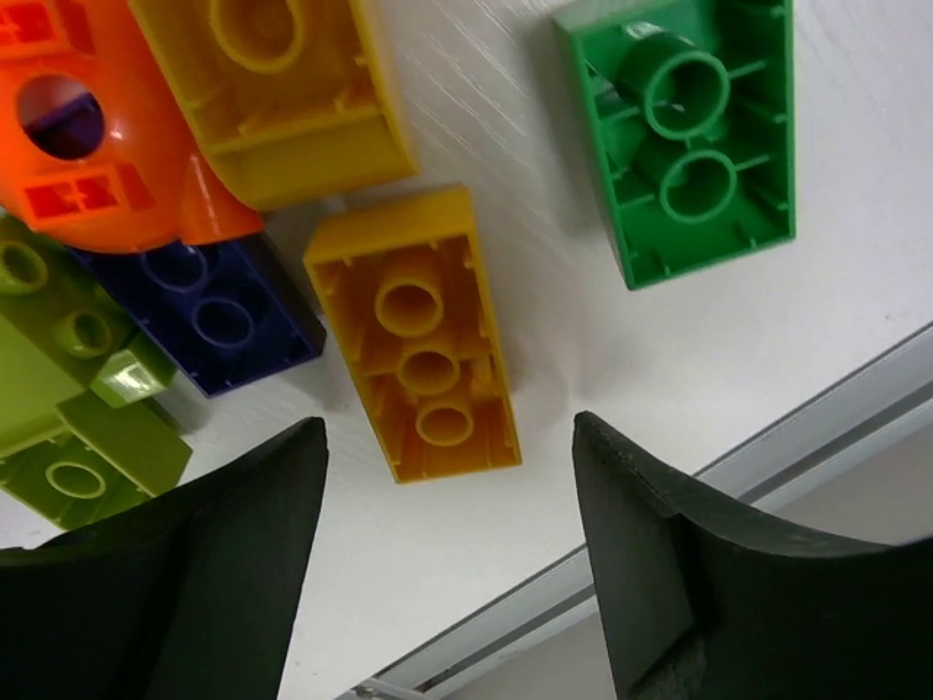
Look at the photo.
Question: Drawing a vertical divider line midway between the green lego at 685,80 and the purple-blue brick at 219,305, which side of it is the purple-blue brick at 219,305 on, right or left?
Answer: Left.

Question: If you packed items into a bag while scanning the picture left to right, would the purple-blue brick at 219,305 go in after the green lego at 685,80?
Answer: No.

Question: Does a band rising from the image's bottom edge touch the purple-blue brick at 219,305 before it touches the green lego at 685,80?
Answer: Yes.

